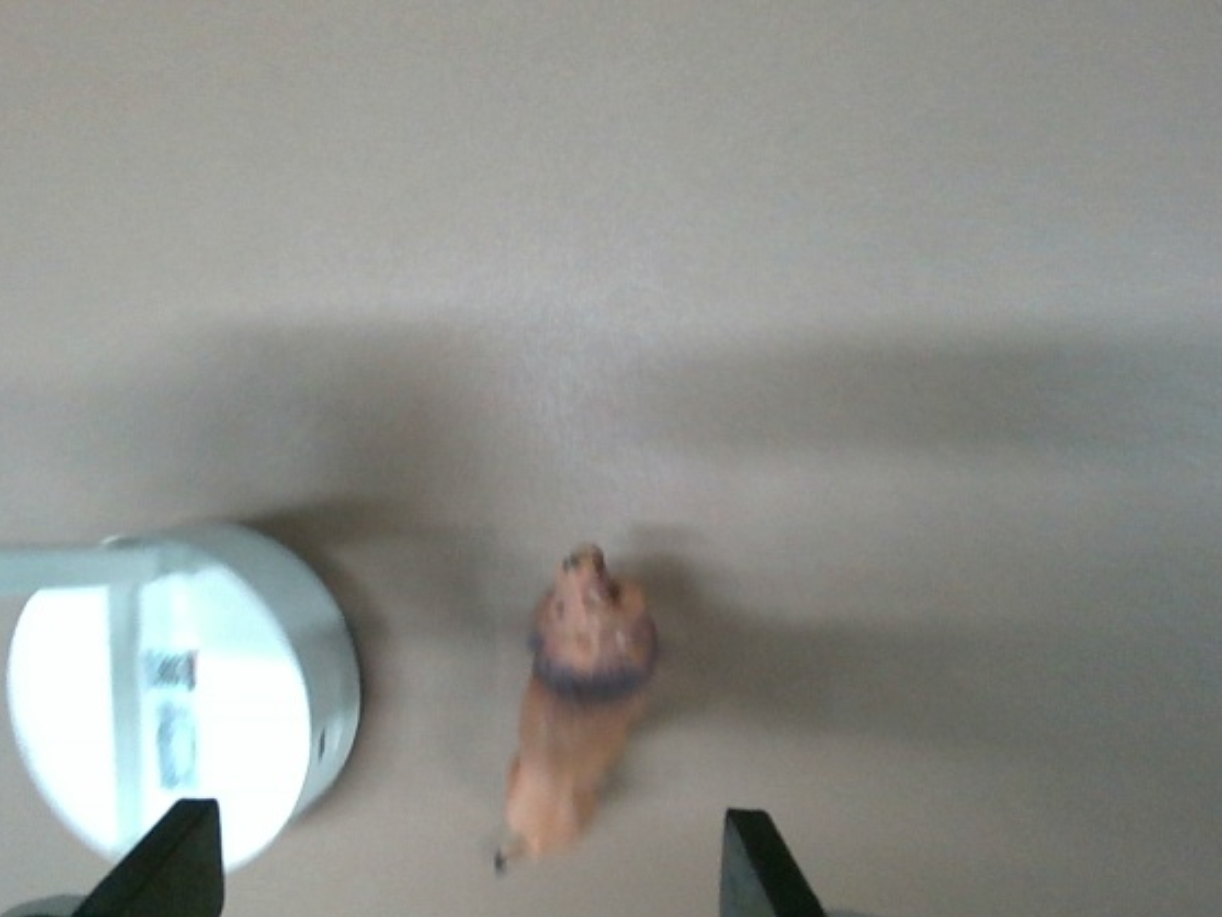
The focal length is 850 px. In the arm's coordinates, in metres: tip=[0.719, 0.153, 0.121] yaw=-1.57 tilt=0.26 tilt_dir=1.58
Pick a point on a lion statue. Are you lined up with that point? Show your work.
Lion statue: at (580, 698)
Spot straight below the gripper: (550, 748)
Gap right in the picture ≈ 0.011 m
Gap up in the picture ≈ 0.019 m
Picture right, in the arm's axes = (cos(yaw), sin(yaw)) = (cos(-1.57), sin(-1.57)) = (0.001, -1.000)
Picture up, in the arm's axes = (-sin(yaw), cos(yaw)) = (1.000, 0.001)
Move = gap right × picture right + gap up × picture up = 0.011 × (0.001, -1.000) + 0.019 × (1.000, 0.001) = (0.019, -0.011) m
New position = tip + move = (0.719, 0.153) + (0.019, -0.011) = (0.738, 0.142) m
Length of the move = √(0.019² + (-0.011)²) = 0.022 m
Lined up (within 0.02 m)? 0.022 ≥ 0.02, so no
